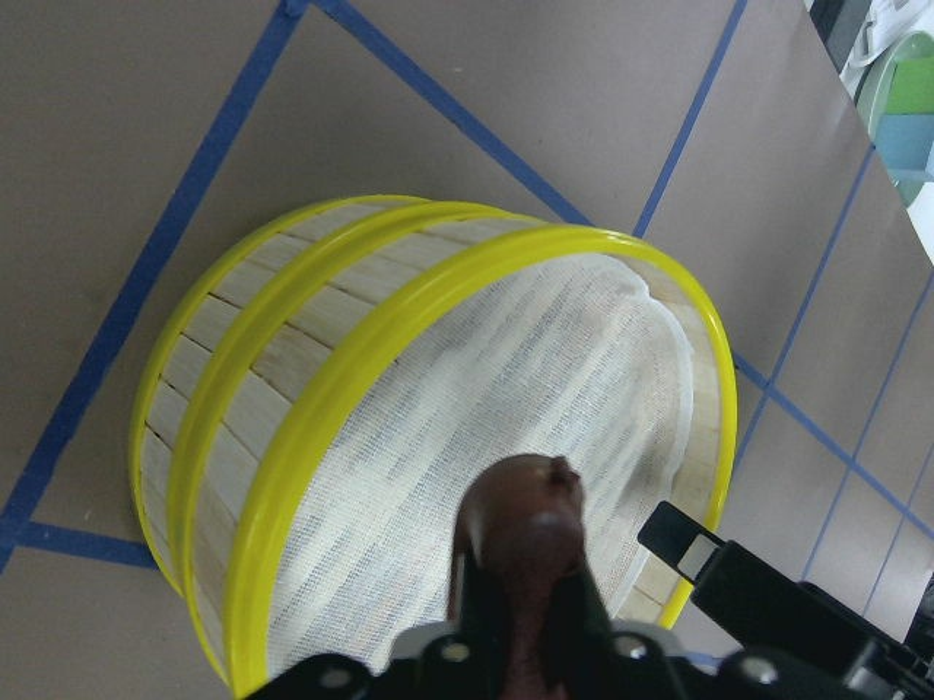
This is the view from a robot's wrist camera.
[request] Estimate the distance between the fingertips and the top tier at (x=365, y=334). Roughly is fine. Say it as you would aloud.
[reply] Eight centimetres.
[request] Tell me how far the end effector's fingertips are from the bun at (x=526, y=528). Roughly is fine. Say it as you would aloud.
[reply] Three centimetres.
